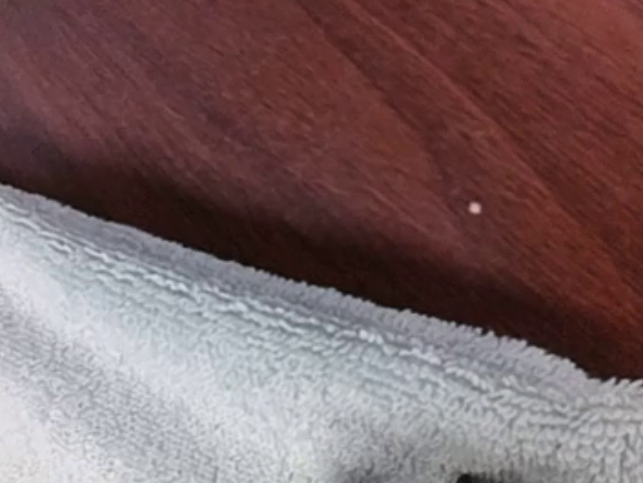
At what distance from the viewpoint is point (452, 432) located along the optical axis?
0.090 metres

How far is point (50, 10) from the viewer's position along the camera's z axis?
0.141m

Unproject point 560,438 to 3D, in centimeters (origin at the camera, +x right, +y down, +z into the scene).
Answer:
(3.5, 3.0, 8.4)

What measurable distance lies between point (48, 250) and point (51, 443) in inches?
1.74

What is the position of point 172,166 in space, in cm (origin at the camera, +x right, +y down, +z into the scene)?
(-3.1, -1.5, 12.4)

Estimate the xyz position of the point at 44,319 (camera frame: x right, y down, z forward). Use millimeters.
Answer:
(-59, 17, 122)

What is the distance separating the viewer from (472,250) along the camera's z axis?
0.098m

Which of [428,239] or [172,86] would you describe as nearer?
[428,239]

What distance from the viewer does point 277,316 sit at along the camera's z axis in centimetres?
10.0

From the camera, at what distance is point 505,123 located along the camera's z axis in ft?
0.313

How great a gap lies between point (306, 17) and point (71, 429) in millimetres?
97

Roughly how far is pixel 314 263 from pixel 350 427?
0.099 ft

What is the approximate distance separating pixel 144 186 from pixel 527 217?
7.8 cm

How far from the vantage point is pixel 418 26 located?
10.1 centimetres

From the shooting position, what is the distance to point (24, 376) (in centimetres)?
12.6

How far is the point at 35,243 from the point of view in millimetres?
120

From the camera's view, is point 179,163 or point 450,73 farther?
point 179,163

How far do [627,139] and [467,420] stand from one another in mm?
50

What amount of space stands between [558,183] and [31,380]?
11.4 centimetres

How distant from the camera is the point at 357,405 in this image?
9.5 cm

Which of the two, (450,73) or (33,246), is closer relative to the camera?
(450,73)
